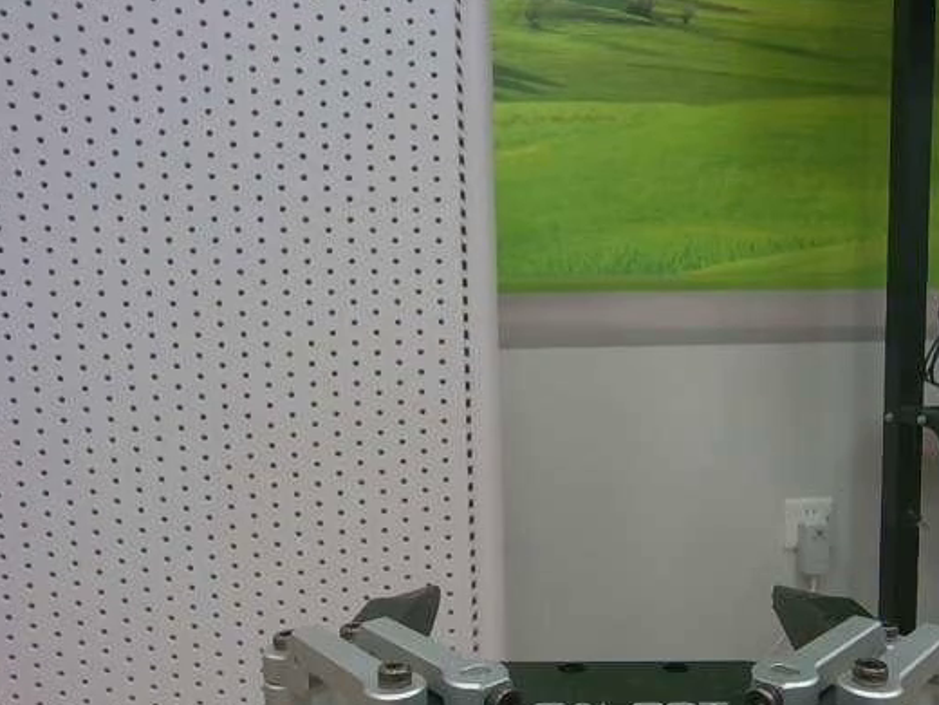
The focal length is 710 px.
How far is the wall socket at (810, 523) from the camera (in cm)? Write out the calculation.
Physical size ~ 7.8 cm
Opposite edges: (784, 523), (831, 523)
Size in the image = 831 - 784 = 47 px
Depth = focal length * physical size / size in the image = 710 * 7.8 / 47 = 117.8 cm
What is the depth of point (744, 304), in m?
1.147
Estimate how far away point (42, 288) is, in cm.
53.8
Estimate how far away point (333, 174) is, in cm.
55.8
